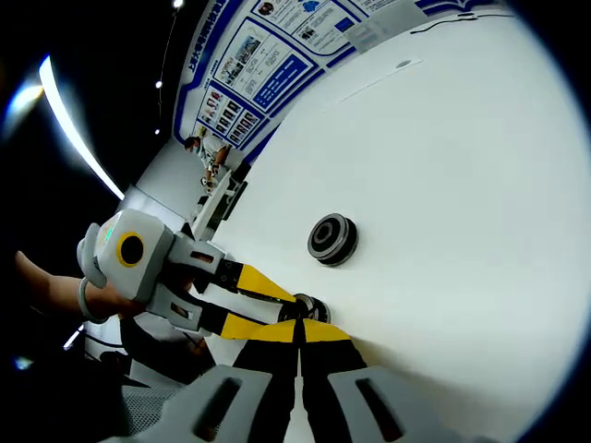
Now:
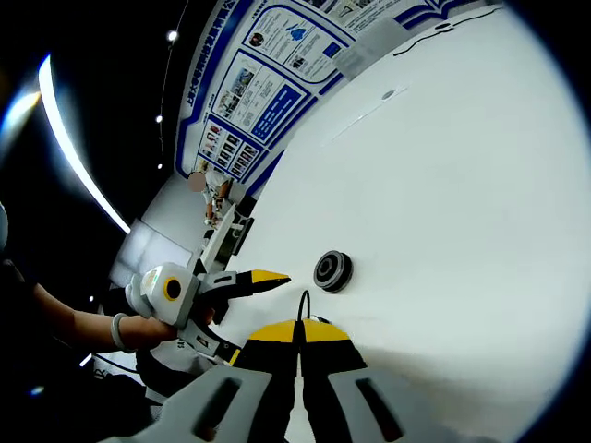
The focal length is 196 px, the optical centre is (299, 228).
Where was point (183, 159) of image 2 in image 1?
[181, 124]
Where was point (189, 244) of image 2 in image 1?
[183, 210]
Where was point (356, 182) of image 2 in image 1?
[364, 143]
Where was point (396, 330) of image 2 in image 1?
[410, 322]
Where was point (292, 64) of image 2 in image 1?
[301, 34]
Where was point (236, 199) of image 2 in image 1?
[233, 166]
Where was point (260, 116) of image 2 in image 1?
[264, 84]
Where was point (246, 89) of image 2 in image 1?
[250, 57]
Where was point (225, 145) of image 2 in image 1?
[225, 111]
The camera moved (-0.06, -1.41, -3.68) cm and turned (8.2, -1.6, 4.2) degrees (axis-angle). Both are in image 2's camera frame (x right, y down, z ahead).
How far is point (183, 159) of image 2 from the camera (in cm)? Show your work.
In image 1: (181, 124)
Lens distortion: too large to triangulate
Estimated depth ≈ 344.8 cm
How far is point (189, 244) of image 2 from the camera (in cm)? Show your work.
In image 1: (183, 210)
Lens distortion: too large to triangulate
Estimated depth ≈ 385.4 cm
